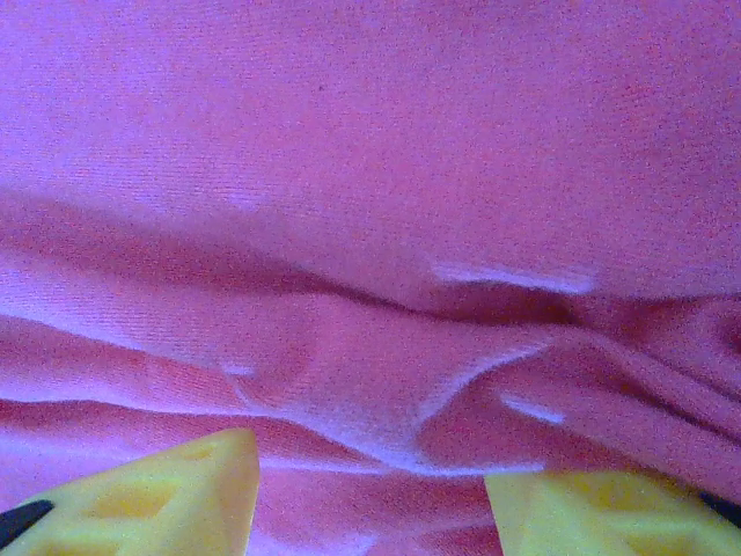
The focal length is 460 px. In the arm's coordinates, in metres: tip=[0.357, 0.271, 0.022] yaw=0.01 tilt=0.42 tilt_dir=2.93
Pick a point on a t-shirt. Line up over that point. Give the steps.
T-shirt: pixel (371, 174)
Spot straight below the gripper: (372, 451)
Error right in the image ≈ 0.001 m
Error up in the image ≈ 0.056 m
Image right, in the arm's axes = (cos(yaw), sin(yaw)) = (cos(0.01), sin(0.01)) = (1.000, 0.010)
Image up, in the arm's axes = (-sin(yaw), cos(yaw)) = (-0.010, 1.000)
Move = error right × image right + error up × image up = 0.001 × (1.000, 0.010) + 0.056 × (-0.010, 1.000) = (0.000, 0.056) m
Target = tip + move = (0.357, 0.271) + (0.000, 0.056) = (0.357, 0.327) m
Distance to move = √(0.000² + 0.056²) = 0.056 m
Already lined up (within 0.02 m)? 0.056 ≥ 0.02, so no
